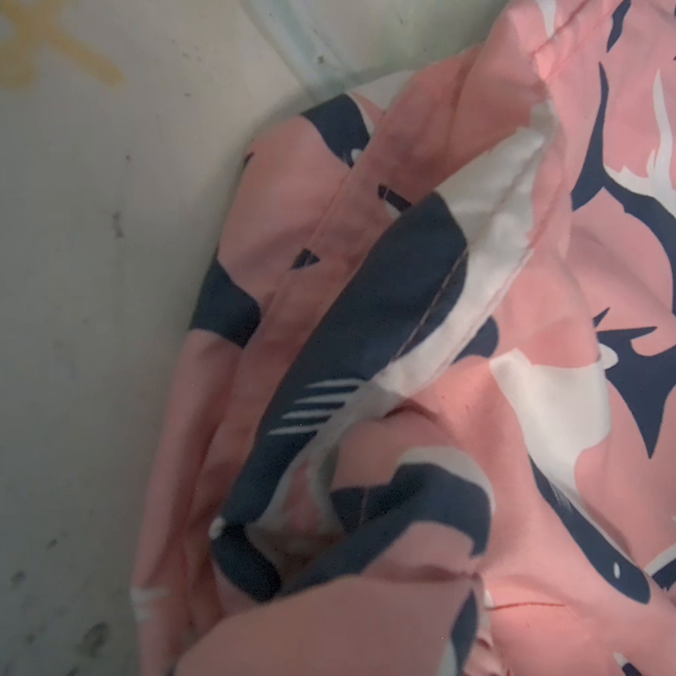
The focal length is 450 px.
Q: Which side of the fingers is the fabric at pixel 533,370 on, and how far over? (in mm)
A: right by 33 mm
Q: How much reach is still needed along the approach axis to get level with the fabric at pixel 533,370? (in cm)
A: 3.5 cm
